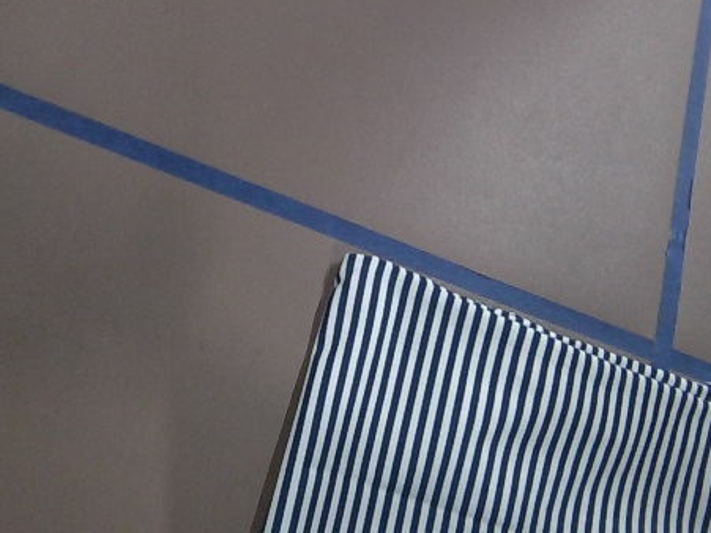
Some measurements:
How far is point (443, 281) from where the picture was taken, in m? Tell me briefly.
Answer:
Point (443, 281) has a depth from the camera of 0.327 m.
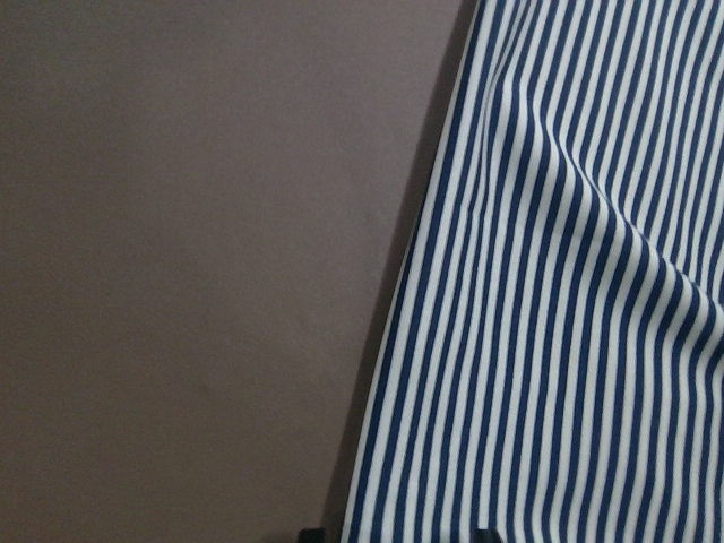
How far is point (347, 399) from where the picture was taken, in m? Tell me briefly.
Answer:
Point (347, 399) has a depth from the camera of 0.164 m.
